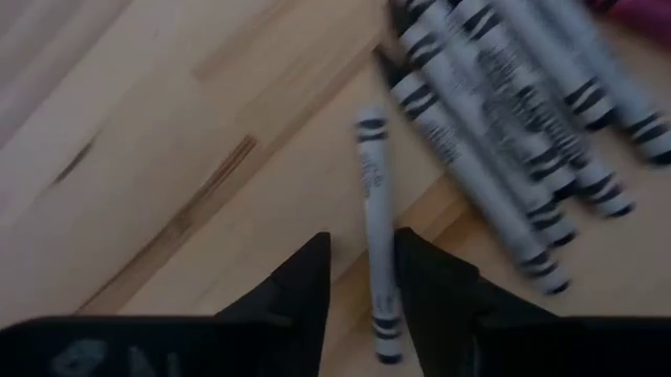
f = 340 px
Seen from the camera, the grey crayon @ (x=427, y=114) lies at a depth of 10.2 centimeters.
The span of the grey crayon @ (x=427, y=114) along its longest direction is 9.6 centimeters.
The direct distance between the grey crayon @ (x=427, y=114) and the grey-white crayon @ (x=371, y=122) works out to 1.7 centimeters.
